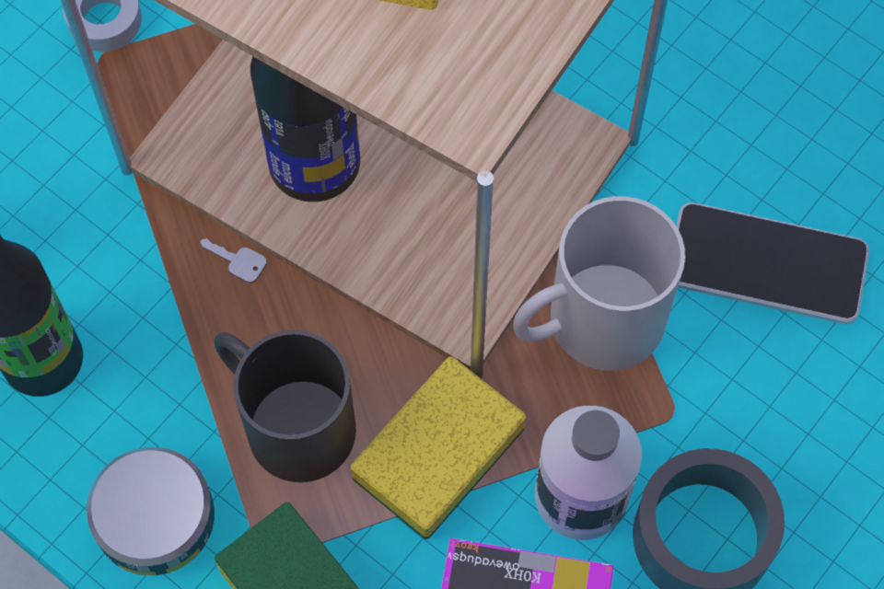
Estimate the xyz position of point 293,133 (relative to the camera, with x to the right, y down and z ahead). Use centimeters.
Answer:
(-10.3, -11.2, 125.7)

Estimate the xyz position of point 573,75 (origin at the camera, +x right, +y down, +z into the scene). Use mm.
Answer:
(102, -171, 1412)

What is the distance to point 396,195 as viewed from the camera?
1.357 m

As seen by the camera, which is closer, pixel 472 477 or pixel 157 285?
pixel 472 477

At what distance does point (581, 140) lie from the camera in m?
1.375

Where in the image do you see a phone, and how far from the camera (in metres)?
[772, 263], 1.340 metres

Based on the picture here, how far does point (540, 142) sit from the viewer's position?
1375mm

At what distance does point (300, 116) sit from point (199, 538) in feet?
0.974

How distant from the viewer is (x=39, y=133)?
1.393 metres

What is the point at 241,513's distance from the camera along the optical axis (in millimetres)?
1273

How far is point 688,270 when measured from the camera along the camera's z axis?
52.66 inches

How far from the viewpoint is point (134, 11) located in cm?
141.1

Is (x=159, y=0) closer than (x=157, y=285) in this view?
Yes

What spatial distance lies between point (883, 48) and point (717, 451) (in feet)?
1.265

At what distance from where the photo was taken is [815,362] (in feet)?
4.323

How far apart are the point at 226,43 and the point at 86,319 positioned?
0.809 ft

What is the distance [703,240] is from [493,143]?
360mm

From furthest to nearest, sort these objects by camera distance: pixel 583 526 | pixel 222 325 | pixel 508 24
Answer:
pixel 222 325
pixel 583 526
pixel 508 24
